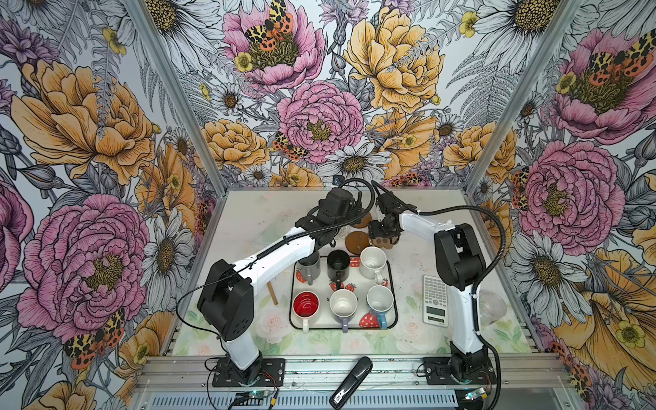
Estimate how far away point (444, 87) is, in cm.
93.4
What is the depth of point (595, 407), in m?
0.674
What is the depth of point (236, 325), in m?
0.466
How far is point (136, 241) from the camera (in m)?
0.739
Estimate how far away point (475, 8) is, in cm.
76.1
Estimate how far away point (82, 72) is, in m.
0.586
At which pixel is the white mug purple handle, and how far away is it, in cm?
(343, 303), 87.8 cm
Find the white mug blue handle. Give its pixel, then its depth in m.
(379, 298), 0.866 m
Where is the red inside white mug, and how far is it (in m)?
(305, 304), 0.860 m
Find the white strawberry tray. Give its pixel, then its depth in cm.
(356, 300), 80.3 cm
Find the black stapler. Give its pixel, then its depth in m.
(364, 366), 0.709 m
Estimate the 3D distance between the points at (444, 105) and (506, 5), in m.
0.314
